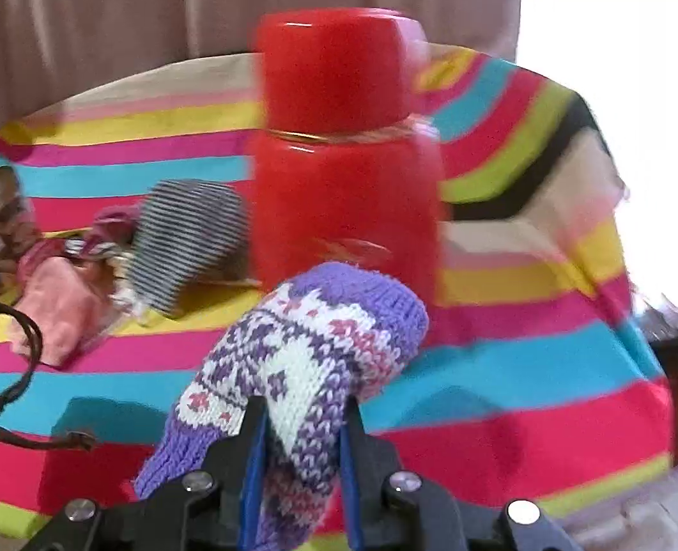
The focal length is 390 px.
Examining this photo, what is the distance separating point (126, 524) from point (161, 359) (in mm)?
256

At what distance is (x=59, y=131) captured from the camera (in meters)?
0.528

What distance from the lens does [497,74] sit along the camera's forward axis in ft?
1.455

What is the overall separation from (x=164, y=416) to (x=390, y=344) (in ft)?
0.667

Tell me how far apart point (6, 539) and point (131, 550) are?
248 mm

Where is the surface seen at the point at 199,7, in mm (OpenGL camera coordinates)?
(-199, 415, -471)

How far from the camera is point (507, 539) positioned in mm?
60

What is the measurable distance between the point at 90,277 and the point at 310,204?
0.901ft

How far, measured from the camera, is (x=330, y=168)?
0.622ft

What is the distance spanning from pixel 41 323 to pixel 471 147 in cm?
54.1

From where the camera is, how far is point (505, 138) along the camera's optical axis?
1.432 ft

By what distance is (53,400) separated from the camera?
257 millimetres

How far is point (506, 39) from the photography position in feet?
1.598

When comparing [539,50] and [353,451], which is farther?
[539,50]

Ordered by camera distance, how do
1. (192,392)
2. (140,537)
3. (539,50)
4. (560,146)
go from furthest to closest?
(539,50)
(560,146)
(192,392)
(140,537)

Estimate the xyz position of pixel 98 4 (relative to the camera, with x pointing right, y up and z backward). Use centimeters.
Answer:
(-35.4, 43.5, -41.7)

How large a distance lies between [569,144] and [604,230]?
9.5cm

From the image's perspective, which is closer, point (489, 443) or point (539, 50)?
point (489, 443)

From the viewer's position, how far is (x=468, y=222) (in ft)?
1.419

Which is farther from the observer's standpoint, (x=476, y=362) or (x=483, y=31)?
(x=483, y=31)

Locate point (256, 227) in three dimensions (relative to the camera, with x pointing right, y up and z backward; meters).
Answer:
(-0.049, 0.029, -0.231)

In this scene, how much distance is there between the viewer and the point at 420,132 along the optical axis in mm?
200

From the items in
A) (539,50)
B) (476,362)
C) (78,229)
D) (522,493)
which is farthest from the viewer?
(539,50)
